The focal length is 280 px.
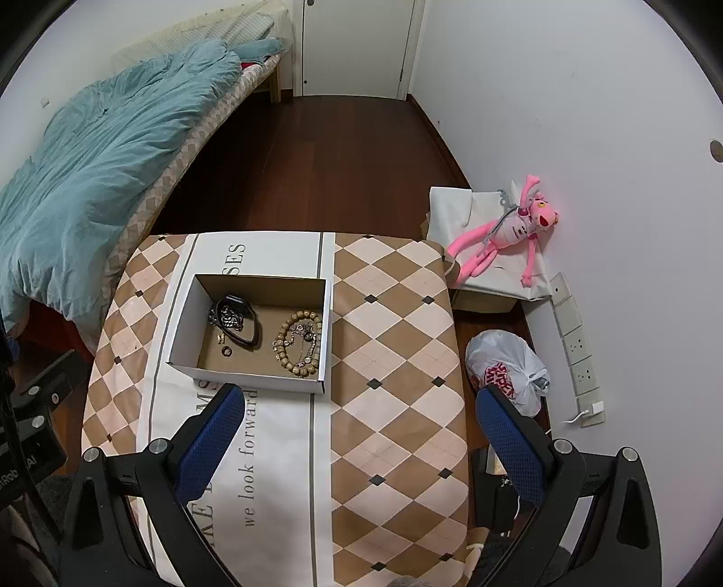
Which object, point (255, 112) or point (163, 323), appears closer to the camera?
point (163, 323)

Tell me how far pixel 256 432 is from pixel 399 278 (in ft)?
0.968

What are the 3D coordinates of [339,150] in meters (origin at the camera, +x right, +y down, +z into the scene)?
(-0.110, -0.856, 1.350)

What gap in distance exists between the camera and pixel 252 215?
1.062 metres

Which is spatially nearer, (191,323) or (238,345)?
(191,323)

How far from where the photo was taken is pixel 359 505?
0.869 feet

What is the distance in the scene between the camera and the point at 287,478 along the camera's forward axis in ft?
0.897

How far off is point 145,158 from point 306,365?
1.978 feet

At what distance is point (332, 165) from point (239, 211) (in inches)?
20.96

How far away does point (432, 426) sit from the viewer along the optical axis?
1.040 ft

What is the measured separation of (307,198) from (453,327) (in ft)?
3.168

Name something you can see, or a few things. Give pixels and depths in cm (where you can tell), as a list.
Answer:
- pink plush toy (511, 235): 73.8 cm
- wooden bead bracelet (298, 339)
- small dark ring (226, 351)
- white plastic bag (506, 370): 64.9 cm
- dark metal chain (226, 319)
- open white cardboard box (181, 325): 28.3 cm

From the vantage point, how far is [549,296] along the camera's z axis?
704 mm

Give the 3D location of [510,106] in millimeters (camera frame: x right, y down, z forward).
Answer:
(567, -755, 727)

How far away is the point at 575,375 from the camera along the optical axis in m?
0.584

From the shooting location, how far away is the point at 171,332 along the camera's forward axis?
343 mm

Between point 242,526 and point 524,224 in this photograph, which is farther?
point 524,224

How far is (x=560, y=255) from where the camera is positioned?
2.140 feet
